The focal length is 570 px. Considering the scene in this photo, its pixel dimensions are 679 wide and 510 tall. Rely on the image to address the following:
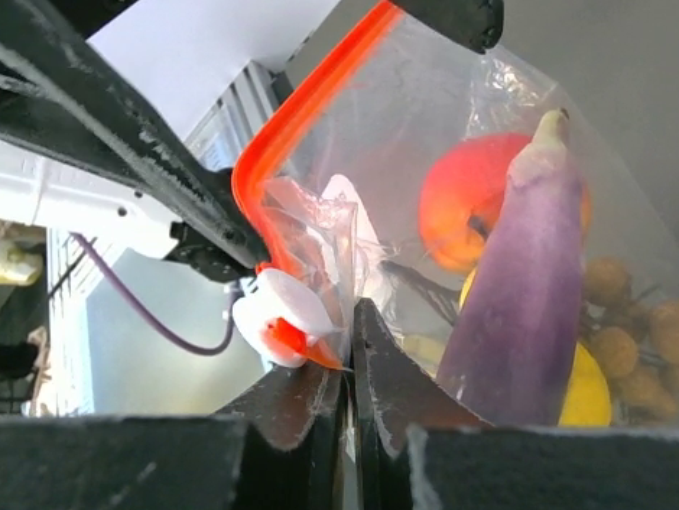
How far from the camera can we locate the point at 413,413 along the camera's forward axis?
0.257ft

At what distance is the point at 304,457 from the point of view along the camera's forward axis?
4.2cm

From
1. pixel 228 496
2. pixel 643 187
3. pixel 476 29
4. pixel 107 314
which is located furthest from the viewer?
pixel 107 314

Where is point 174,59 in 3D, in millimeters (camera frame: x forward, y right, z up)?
(719, -210, 249)

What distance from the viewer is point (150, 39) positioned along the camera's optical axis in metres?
0.69

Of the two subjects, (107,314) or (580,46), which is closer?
(580,46)

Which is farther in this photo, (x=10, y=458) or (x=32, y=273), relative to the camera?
(x=32, y=273)

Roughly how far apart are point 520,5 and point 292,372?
461mm

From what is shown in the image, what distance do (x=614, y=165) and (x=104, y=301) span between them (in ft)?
2.46

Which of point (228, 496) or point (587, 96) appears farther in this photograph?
point (587, 96)

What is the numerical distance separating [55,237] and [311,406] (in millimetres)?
1116

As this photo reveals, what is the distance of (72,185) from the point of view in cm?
42.3

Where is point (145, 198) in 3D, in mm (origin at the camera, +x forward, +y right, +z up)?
(448, -151, 44)

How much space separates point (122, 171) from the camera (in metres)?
0.12

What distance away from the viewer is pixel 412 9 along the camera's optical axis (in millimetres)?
115

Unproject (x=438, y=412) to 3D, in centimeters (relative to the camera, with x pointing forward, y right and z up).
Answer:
(7.9, 1.4, -2.2)

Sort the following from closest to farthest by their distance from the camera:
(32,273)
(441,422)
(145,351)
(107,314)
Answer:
(441,422) < (145,351) < (107,314) < (32,273)

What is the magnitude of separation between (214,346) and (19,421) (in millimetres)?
634

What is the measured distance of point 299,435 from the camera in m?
0.07

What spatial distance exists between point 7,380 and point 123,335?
218.2 centimetres

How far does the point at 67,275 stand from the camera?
98.1 centimetres

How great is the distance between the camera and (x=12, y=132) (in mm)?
127

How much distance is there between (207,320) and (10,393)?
2465 mm
